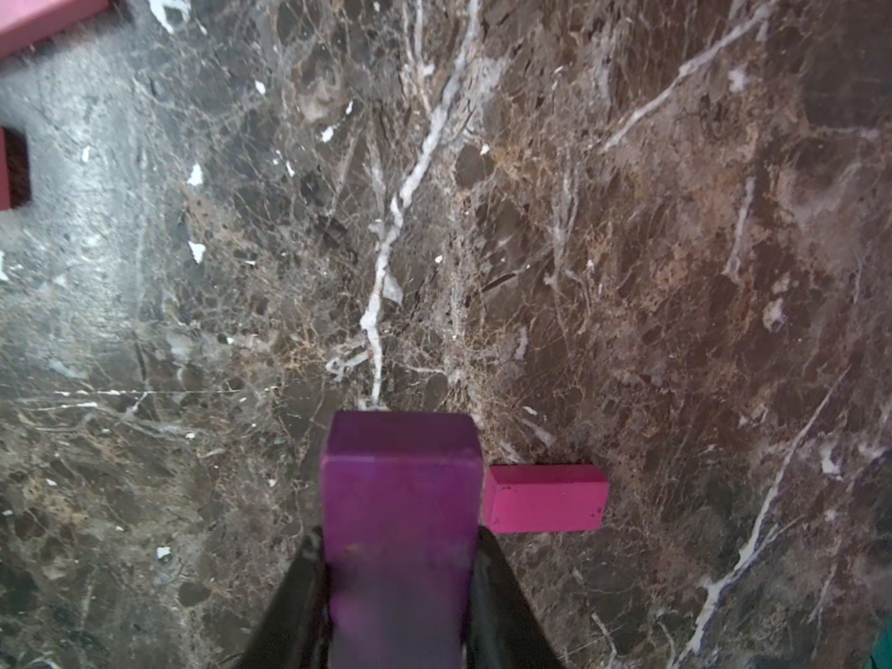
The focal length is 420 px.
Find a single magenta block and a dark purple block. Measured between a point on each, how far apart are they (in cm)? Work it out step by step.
Single magenta block: pixel (543, 498), depth ≈ 21.0 cm
Dark purple block: pixel (402, 486), depth ≈ 7.7 cm
Gap in the image plane ≈ 9.4 cm
Depth gap = 21.0 − 7.7 = 13.3 cm
Total distance = √(gap in the image plane² + depth gap²) = √(9.4² + 13.3²) = 16.3 cm
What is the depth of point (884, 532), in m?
0.266
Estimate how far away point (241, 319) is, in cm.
18.5
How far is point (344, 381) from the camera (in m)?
0.198
